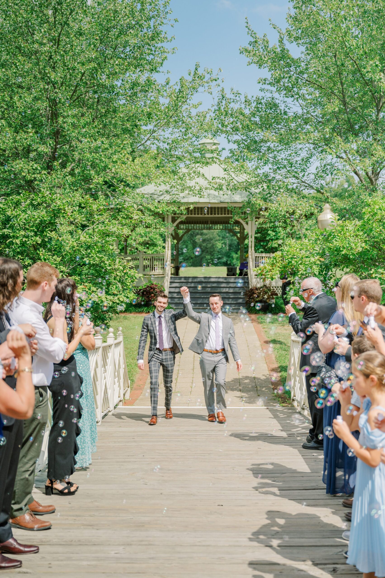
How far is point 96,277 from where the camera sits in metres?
10.8

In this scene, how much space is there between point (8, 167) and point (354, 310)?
12086 mm

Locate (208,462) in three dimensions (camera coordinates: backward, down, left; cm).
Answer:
(-542, 189, -17)

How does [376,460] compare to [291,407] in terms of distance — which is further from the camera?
[291,407]

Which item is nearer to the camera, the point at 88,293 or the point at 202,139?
the point at 88,293

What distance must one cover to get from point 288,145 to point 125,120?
560 centimetres

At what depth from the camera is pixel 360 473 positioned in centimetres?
301

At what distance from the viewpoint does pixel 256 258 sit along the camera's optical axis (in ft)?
73.8

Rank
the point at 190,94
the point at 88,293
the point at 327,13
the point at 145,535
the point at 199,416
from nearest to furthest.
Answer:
the point at 145,535 < the point at 199,416 < the point at 88,293 < the point at 327,13 < the point at 190,94

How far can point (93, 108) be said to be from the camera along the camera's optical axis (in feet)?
52.8

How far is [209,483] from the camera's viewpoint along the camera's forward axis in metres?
4.78

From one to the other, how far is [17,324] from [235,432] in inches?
164

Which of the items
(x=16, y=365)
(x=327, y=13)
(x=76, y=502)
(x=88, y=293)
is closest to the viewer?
(x=16, y=365)

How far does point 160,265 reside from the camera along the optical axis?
2322 cm

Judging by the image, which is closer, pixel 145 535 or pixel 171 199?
pixel 145 535

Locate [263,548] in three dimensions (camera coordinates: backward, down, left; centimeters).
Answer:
(-349, 182, -50)

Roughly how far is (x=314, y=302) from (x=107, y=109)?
12.8 m

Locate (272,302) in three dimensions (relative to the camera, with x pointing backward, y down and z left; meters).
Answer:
(-19.28, 0.52, -3.11)

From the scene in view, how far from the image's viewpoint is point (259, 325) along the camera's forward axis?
1781 centimetres

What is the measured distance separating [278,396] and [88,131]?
29.9ft

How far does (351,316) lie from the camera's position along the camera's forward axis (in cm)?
436

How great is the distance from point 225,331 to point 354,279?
11.9 feet

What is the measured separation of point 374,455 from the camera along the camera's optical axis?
281cm
